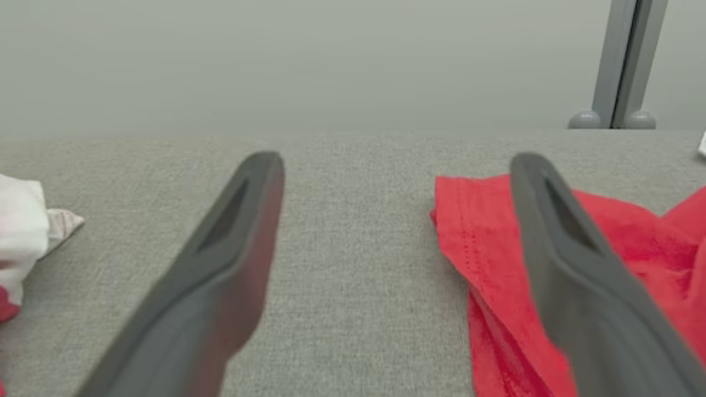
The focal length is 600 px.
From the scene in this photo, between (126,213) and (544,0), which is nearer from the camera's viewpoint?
(126,213)

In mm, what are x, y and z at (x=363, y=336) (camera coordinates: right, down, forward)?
(6, 58, 262)

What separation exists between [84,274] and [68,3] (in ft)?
1.60

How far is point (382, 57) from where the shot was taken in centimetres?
69.3

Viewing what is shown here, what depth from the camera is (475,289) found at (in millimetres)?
265

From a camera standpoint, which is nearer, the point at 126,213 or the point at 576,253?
the point at 576,253

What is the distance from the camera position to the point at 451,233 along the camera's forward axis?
0.29 meters

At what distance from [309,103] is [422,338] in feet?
1.68

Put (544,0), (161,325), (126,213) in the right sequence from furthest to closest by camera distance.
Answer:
(544,0)
(126,213)
(161,325)

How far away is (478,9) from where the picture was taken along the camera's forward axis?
65.1 centimetres

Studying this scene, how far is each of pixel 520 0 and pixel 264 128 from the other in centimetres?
34.8

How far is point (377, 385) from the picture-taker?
24.1cm

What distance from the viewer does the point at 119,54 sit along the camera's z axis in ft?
2.33

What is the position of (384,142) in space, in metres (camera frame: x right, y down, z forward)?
(0.024, -0.040, 0.429)

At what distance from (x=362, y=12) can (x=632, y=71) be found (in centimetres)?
33.7

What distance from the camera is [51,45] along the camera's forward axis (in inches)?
27.99

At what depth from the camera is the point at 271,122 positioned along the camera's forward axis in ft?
2.46

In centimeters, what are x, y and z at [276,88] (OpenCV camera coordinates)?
(-9.1, -13.4, 72.4)

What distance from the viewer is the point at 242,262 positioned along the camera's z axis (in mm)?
84

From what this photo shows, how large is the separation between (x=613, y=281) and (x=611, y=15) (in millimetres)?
667

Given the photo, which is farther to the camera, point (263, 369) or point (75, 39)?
point (75, 39)

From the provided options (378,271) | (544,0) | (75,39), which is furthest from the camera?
(75,39)

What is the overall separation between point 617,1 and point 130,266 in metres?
0.58
